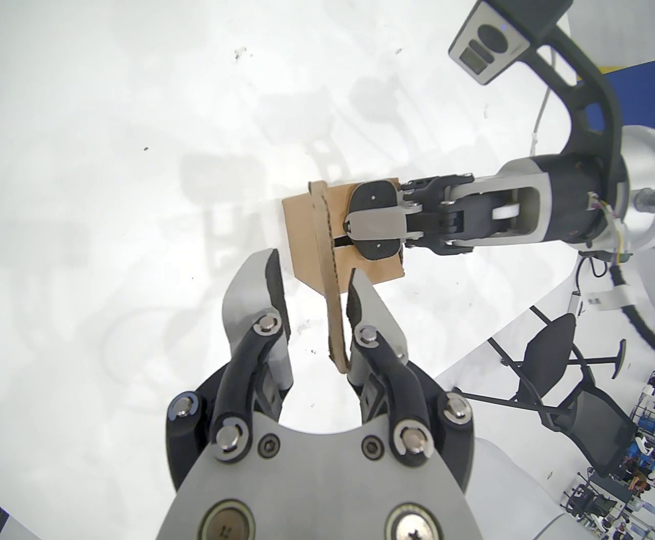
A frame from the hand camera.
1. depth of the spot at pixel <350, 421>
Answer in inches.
13.4
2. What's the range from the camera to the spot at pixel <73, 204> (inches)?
6.8
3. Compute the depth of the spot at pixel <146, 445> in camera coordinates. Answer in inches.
9.0
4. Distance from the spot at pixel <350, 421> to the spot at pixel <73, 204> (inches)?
15.1
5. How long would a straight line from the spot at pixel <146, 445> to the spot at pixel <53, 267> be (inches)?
7.3
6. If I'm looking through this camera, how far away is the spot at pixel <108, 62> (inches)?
6.5
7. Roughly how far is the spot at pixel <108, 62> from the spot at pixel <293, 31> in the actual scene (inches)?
6.2
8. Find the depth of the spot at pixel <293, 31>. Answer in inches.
8.4
